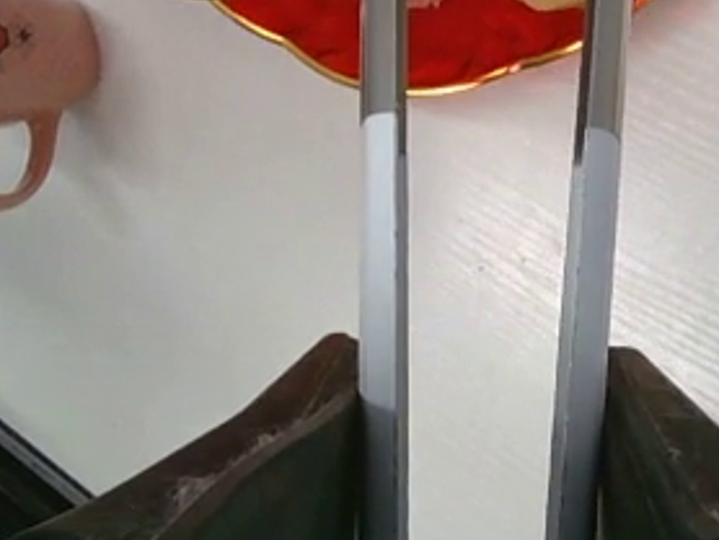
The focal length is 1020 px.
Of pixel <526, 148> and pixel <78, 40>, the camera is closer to pixel <526, 148>.
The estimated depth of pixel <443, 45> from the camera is 35.0cm.
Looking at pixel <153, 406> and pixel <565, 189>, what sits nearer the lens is pixel <565, 189>.
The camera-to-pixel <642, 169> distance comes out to 34.2cm.
